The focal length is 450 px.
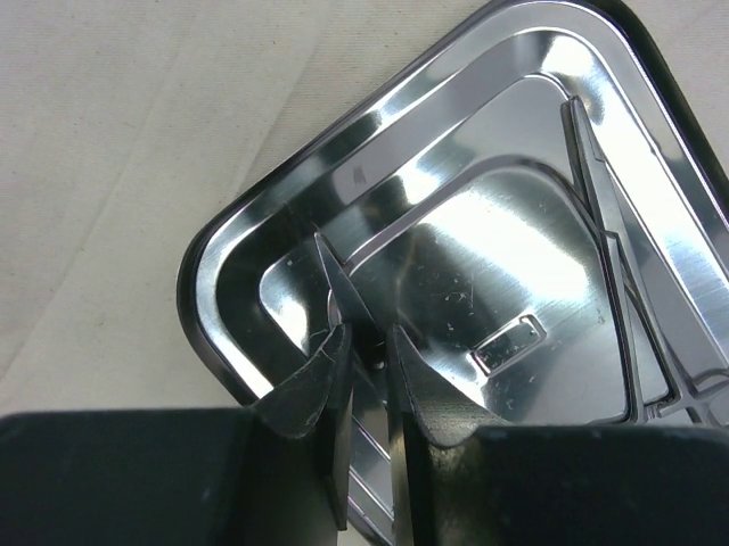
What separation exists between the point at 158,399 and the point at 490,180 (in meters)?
0.133

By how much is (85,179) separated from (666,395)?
208mm

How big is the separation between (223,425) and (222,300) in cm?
11.8

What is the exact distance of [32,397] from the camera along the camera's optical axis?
15.2cm

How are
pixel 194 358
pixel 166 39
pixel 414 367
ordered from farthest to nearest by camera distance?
pixel 194 358
pixel 166 39
pixel 414 367

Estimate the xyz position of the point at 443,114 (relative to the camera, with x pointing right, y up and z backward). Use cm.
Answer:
(2.1, 5.0, -13.5)

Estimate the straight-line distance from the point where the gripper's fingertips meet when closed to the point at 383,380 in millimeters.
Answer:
17

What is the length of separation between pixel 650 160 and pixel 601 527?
142mm

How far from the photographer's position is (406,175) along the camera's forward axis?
138 millimetres

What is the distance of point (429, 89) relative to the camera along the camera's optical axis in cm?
13.3

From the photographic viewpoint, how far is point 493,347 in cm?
15.2

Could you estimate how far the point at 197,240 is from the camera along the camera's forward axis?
14.2 cm

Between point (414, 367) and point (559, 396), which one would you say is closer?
point (414, 367)

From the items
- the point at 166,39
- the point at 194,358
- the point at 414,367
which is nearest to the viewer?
the point at 414,367

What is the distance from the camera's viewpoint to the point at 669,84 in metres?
0.135

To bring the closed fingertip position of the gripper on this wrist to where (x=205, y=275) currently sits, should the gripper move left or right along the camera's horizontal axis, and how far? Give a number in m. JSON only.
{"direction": "left", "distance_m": 0.052}

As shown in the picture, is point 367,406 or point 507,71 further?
point 367,406

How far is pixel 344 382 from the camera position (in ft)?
0.329

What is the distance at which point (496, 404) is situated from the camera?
0.516 ft

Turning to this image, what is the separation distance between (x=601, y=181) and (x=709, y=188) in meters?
0.037

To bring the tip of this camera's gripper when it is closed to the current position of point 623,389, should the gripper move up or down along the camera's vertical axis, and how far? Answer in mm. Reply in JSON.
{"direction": "down", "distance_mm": 21}

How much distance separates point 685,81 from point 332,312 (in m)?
0.132

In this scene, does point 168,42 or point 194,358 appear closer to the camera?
point 168,42

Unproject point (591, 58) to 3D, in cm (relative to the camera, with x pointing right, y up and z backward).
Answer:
(6.5, 6.6, -13.2)

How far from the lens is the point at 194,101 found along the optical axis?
133 millimetres

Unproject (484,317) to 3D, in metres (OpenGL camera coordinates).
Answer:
(0.037, -0.013, -0.150)

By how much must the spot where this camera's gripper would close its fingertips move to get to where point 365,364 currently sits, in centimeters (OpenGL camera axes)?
(-0.1, -1.0, -0.1)
